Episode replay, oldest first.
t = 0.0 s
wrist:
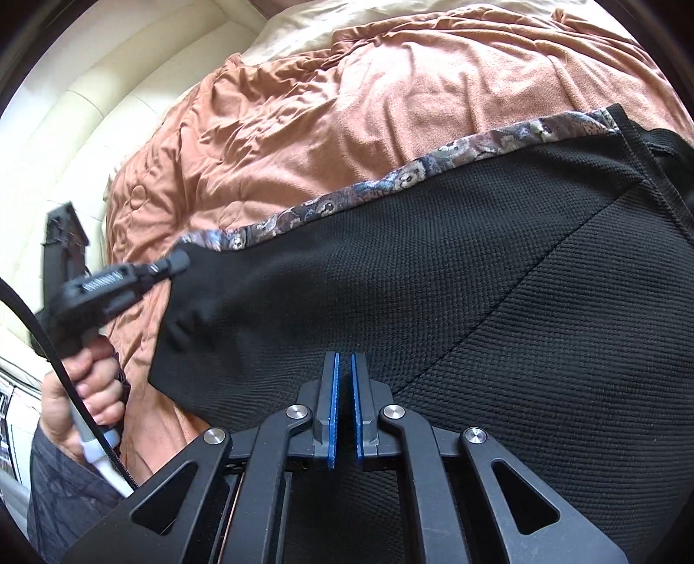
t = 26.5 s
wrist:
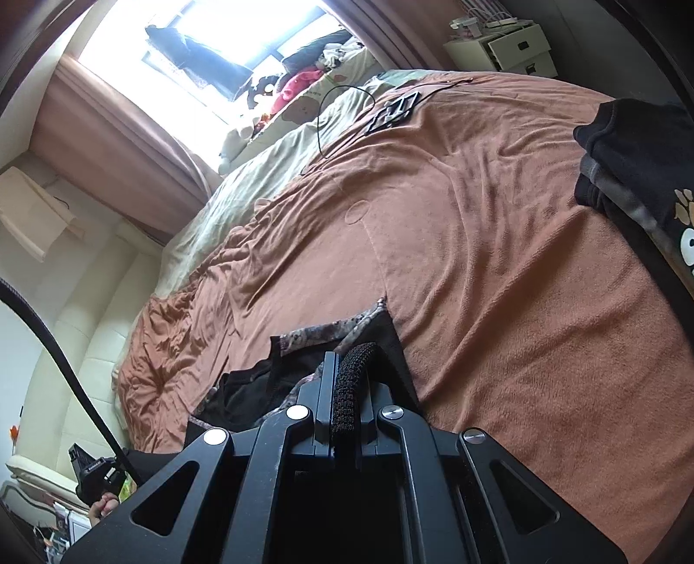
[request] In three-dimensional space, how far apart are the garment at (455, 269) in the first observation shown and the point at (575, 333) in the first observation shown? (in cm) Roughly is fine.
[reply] I'd say 7 cm.
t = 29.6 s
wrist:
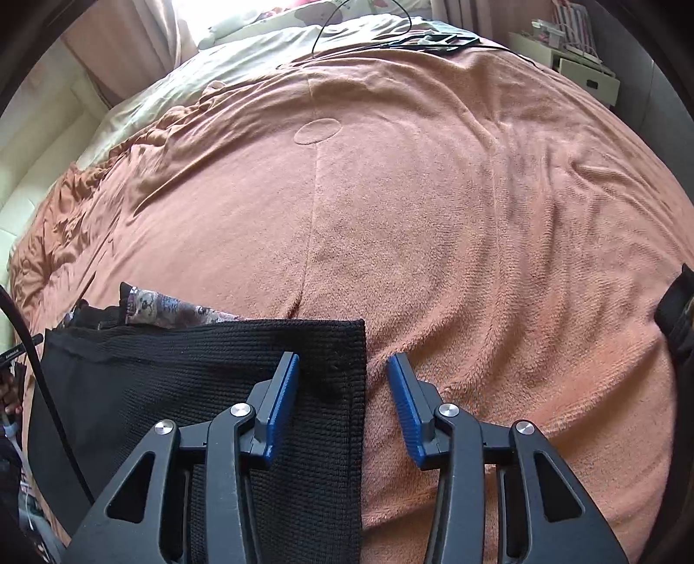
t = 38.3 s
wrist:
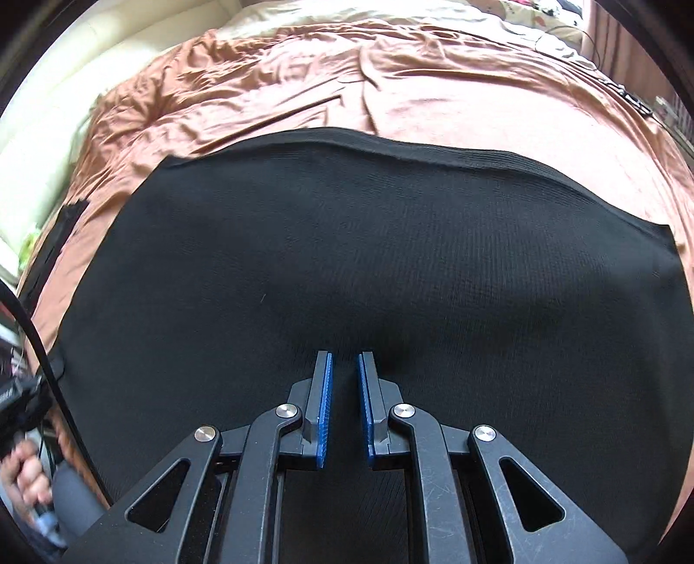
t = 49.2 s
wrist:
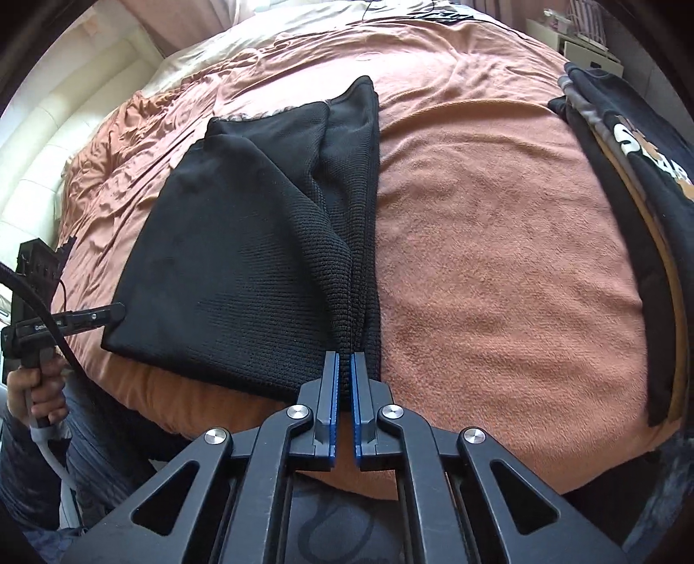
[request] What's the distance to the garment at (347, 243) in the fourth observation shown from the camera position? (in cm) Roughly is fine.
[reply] Looks like 14 cm.
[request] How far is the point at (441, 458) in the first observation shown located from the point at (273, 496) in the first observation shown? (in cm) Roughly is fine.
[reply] About 4 cm.
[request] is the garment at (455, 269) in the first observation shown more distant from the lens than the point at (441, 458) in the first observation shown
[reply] yes
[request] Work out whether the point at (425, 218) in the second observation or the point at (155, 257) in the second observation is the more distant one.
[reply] The point at (155, 257) in the second observation is more distant.
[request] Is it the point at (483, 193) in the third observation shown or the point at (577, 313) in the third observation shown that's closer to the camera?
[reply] Closer: the point at (577, 313) in the third observation shown
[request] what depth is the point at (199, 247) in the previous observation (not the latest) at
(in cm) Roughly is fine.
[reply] Maybe 16 cm.
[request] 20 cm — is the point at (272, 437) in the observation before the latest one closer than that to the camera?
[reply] yes
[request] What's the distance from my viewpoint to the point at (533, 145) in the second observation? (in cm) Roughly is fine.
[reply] About 24 cm.
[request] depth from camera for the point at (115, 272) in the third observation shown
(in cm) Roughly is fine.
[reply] It's 25 cm away.
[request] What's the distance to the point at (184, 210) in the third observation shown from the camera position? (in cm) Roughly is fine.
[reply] It's 25 cm away.
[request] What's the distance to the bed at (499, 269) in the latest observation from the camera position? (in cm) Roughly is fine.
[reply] 17 cm, roughly.
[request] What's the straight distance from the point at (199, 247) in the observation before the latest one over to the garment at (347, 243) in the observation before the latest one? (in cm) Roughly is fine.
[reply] 10 cm or so.
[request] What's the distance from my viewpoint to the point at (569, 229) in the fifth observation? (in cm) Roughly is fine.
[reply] It's roughly 16 cm from the lens.
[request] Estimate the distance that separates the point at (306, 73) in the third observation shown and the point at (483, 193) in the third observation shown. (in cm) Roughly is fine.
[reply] Somewhere around 31 cm.
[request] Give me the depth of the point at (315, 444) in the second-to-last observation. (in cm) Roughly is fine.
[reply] It's roughly 7 cm from the lens.
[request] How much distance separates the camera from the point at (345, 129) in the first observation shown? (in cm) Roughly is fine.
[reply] Somewhere near 20 cm.
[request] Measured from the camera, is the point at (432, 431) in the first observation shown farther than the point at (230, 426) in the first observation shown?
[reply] no
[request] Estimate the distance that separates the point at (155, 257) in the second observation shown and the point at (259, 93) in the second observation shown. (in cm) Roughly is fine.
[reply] That's roughly 133 cm.
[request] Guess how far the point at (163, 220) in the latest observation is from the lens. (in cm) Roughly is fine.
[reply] About 23 cm from the camera.
